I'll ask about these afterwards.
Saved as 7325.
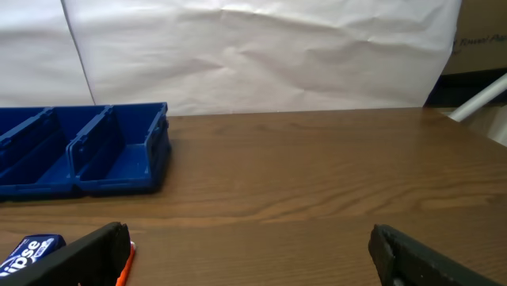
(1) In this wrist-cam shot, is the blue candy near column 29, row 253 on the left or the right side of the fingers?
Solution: left
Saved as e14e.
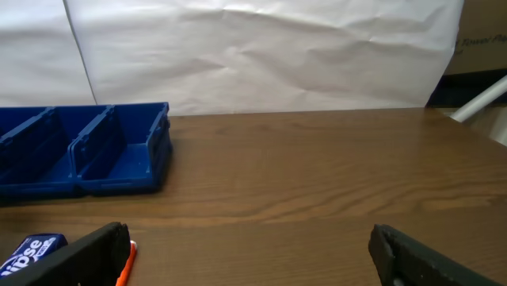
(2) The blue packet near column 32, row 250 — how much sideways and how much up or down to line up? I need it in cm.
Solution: 22.0 left, 13.9 down
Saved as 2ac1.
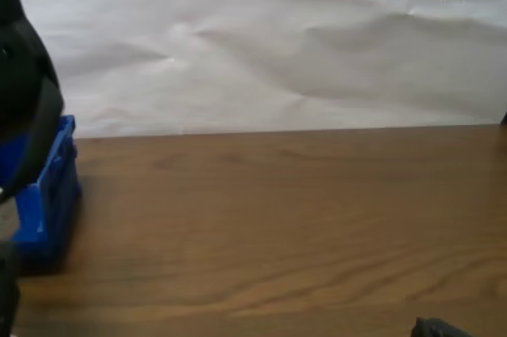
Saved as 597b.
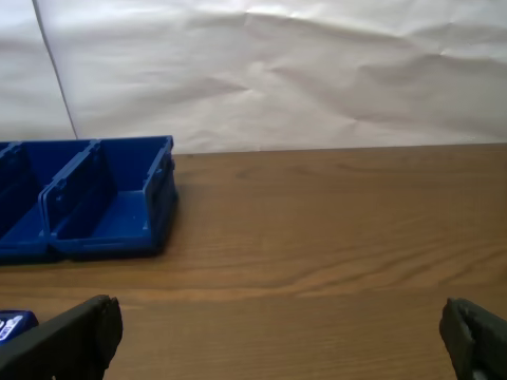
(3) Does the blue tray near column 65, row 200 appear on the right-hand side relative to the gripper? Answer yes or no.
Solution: no
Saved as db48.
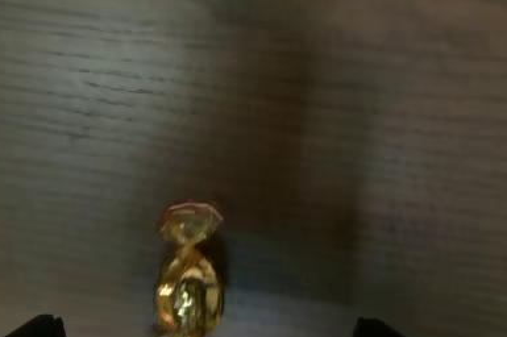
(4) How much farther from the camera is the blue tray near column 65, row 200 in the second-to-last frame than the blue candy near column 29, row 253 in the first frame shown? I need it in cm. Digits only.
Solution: 9.8
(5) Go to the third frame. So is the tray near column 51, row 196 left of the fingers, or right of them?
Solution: left
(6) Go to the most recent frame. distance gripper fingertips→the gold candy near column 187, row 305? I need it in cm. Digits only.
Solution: 1.6
